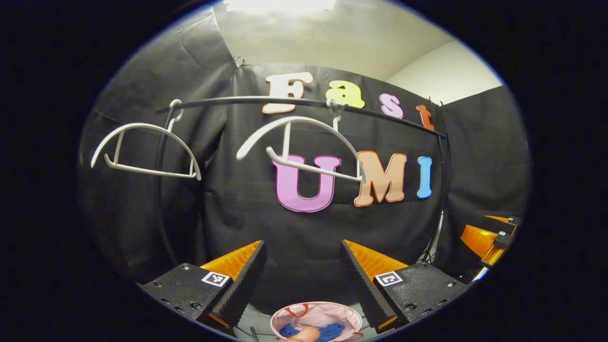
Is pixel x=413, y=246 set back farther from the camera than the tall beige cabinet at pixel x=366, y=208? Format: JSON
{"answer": null}

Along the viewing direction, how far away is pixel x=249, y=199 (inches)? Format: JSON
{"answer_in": 26.2}

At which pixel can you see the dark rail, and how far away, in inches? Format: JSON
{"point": [294, 102], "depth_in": 11.1}

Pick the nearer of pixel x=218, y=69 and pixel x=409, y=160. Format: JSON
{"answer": "pixel x=218, y=69"}

